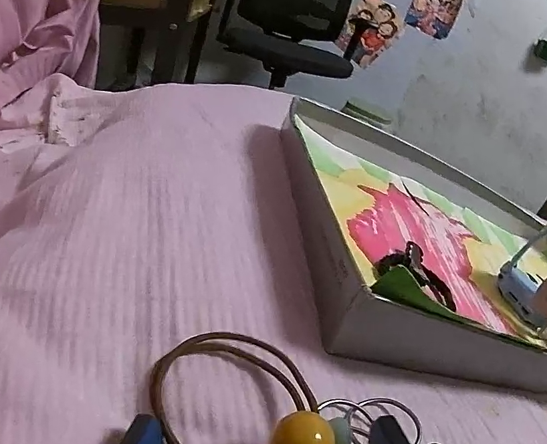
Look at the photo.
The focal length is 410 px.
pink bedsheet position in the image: column 18, row 267
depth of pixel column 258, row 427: 11.7cm.
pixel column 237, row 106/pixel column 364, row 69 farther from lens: Pixel column 364, row 69.
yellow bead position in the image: column 303, row 441
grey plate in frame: No.
